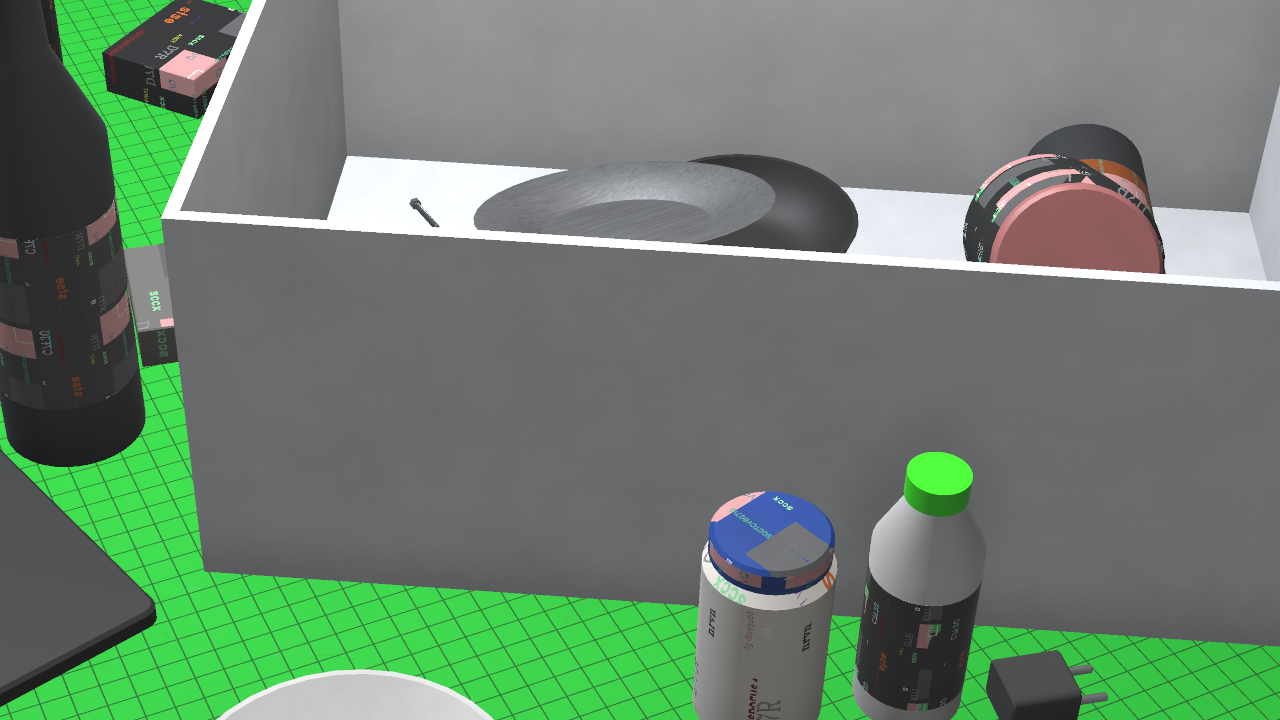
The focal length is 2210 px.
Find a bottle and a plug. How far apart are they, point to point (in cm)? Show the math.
Bottle: at (920, 596), depth ≈ 101.4 cm
Plug: at (1037, 687), depth ≈ 106.2 cm
Difference across the image ≈ 7.9 cm
Depth difference = 106.2 - 101.4 = 4.8 cm
Straight-line distance = sqrt(difference across the image^2 + depth difference^2) = sqrt(7.9^2 + 4.8^2) = 9.2 cm
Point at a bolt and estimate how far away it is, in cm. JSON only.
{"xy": [423, 212], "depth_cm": 139.2}
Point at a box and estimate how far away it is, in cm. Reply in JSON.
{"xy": [174, 56], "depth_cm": 148.5}
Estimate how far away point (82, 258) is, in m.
1.128
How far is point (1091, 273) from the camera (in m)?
0.995
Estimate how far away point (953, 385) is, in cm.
103.4
